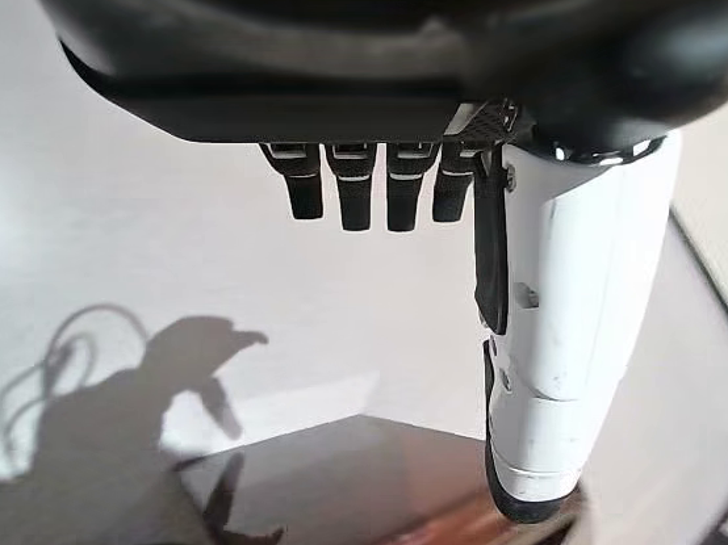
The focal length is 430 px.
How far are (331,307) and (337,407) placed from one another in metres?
0.148

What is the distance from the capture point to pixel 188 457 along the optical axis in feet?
1.721

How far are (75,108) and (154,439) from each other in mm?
445

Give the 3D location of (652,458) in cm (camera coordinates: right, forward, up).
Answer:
(64.2, 94.0, -41.5)

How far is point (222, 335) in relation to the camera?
58.6cm

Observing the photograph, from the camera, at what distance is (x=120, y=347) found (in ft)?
1.718

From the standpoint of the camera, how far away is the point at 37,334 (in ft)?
1.599

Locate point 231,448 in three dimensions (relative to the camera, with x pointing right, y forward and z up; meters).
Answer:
(-0.164, 0.551, -0.219)

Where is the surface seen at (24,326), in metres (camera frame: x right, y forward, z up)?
(-0.370, 0.484, -0.058)

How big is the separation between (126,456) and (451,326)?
1.728 ft

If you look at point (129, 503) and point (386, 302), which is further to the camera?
point (386, 302)

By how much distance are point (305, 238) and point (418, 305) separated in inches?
9.25

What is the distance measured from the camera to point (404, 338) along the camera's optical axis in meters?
0.729

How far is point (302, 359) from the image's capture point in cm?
63.0

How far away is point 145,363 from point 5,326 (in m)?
0.142

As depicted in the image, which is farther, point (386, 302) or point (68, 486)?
point (386, 302)

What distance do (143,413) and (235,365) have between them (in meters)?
0.115

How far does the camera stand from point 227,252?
625 millimetres

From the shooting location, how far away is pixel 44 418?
18.48 inches

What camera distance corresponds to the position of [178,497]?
0.508 m

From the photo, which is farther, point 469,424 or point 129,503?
point 469,424
